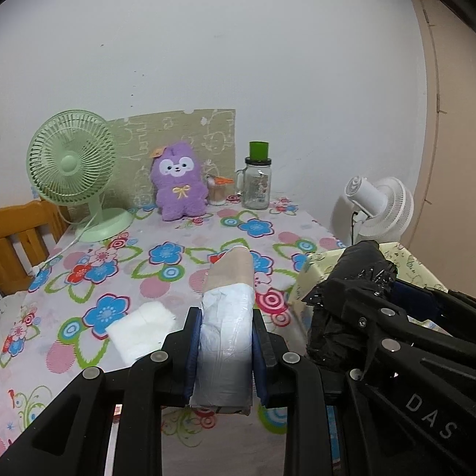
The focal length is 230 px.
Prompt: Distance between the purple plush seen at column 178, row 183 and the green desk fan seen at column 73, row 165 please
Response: distance from the purple plush to the green desk fan is roughly 10.6 in

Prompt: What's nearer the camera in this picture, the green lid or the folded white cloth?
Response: Measured from the camera, the closer of the green lid and the folded white cloth is the folded white cloth.

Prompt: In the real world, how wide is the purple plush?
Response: The purple plush measures 5.4 in across.

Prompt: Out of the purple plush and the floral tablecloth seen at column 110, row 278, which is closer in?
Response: The nearer to the camera, of the purple plush and the floral tablecloth, is the floral tablecloth.

